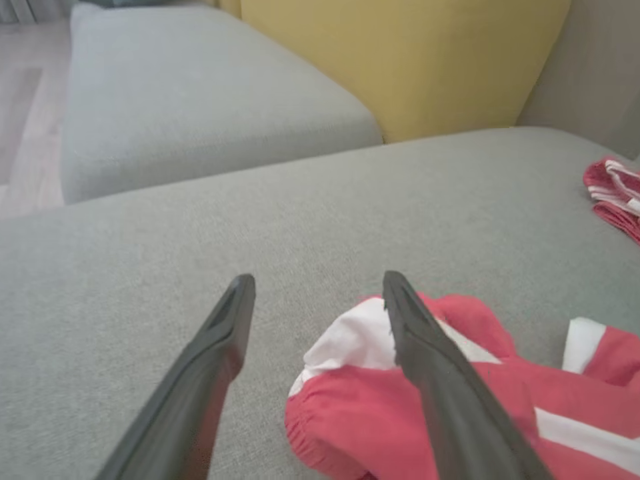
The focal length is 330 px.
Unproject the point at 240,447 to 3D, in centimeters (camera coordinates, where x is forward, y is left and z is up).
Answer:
(16.7, 4.3, -11.1)

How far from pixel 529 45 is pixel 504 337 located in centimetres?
65.8

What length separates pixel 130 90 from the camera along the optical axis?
0.57 metres

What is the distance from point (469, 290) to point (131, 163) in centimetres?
46.6

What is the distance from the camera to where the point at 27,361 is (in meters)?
0.19

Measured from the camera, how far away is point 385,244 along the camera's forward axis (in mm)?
289

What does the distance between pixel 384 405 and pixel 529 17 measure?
0.70m

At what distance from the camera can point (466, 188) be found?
371 mm

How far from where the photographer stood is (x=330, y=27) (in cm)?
78.9

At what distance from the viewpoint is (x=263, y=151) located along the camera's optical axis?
1.775ft

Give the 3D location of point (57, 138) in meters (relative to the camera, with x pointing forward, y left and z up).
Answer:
(1.157, 0.954, 0.370)

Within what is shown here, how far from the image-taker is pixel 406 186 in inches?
14.49

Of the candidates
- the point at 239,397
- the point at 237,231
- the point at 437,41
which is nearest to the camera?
the point at 239,397

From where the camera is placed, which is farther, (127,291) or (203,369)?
(127,291)

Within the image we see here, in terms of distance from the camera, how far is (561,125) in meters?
0.69

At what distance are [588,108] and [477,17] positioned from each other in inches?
12.52

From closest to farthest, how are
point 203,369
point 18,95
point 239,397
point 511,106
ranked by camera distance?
point 203,369 → point 239,397 → point 511,106 → point 18,95

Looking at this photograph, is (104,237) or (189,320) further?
(104,237)

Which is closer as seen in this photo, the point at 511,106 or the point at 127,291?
the point at 127,291

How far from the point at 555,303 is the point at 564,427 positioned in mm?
157

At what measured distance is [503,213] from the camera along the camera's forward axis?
0.34 meters

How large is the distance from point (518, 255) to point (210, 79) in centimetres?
59.6

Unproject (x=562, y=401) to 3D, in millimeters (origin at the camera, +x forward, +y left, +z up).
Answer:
(143, -111, -74)
